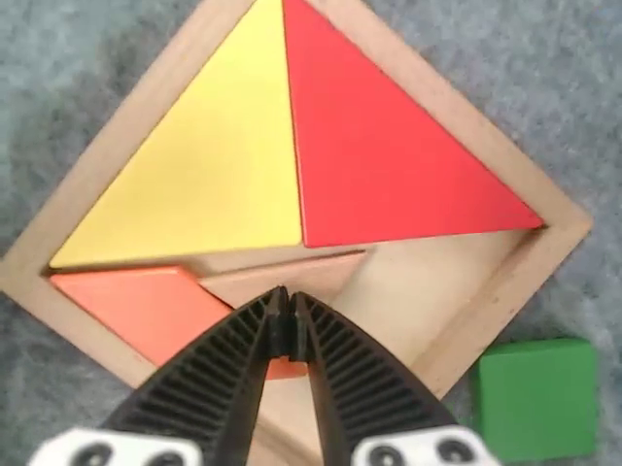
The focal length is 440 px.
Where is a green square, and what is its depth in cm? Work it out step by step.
Location: (536, 398)
Endpoints: (475, 405), (596, 395)
Size in pixels = sqrt((596 - 475)**2 + (405 - 395)**2) = 121 px
True size ~ 3.8 cm
Depth = focal length * true size / size in pixels = 440 * 3.8 / 121 = 13.8 cm
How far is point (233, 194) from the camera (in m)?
0.126
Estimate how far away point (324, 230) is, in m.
0.126
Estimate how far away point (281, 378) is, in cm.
13.5
